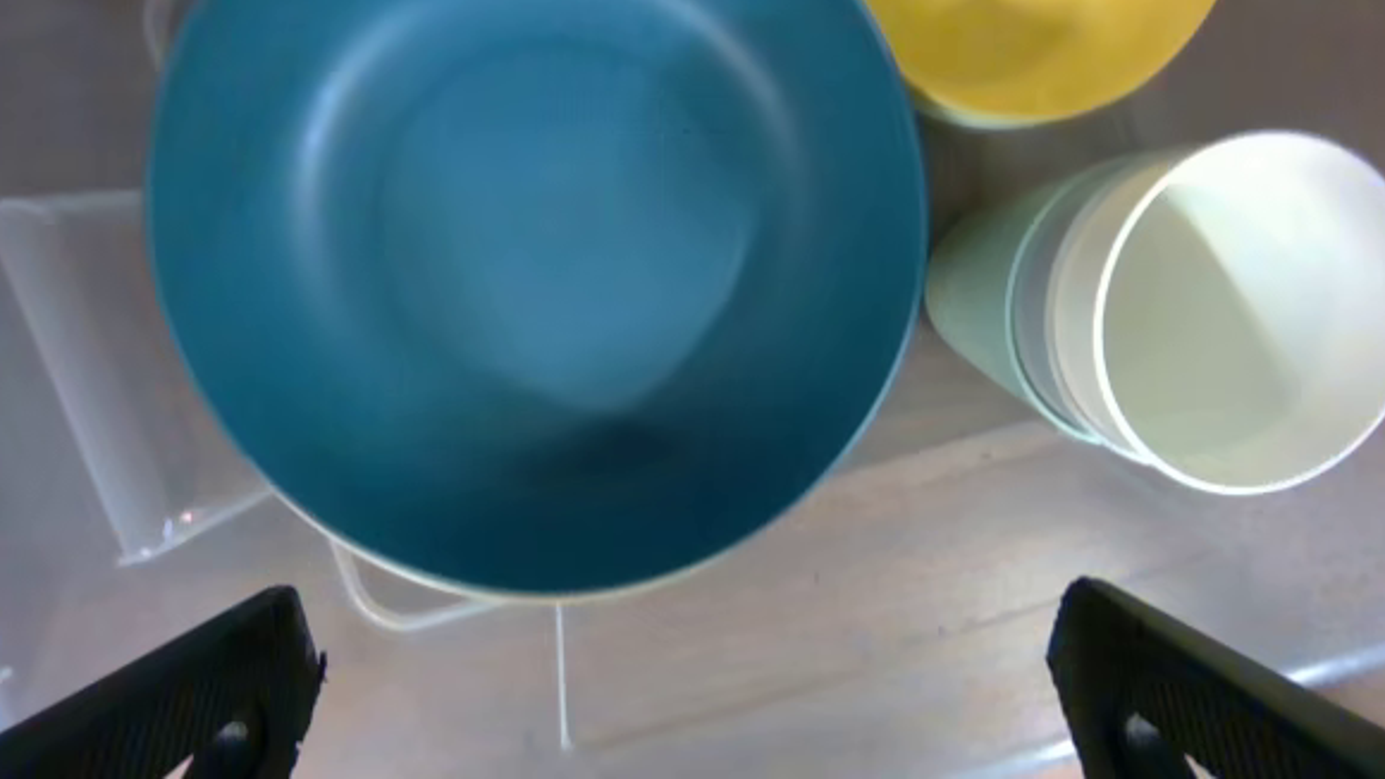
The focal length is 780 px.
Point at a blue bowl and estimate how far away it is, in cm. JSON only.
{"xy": [538, 209], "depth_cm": 25.3}
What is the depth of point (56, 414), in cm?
27.6
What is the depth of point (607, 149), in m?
0.251
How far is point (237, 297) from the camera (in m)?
0.217
